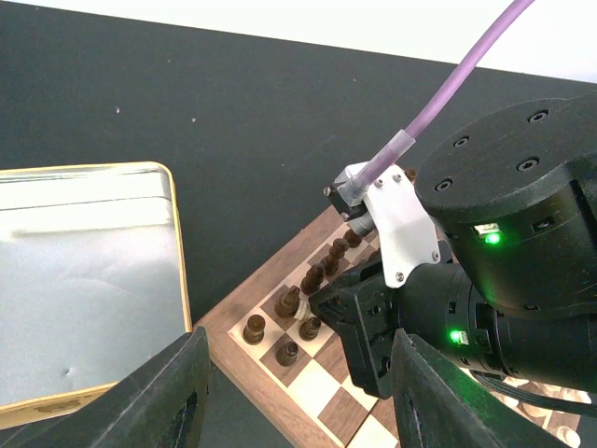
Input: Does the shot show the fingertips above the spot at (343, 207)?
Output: no
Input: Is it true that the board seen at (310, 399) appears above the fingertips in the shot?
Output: no
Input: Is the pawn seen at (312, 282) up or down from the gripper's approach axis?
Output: down
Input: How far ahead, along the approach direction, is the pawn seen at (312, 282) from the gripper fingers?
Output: 18.1 centimeters
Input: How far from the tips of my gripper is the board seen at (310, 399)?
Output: 20.4 centimeters
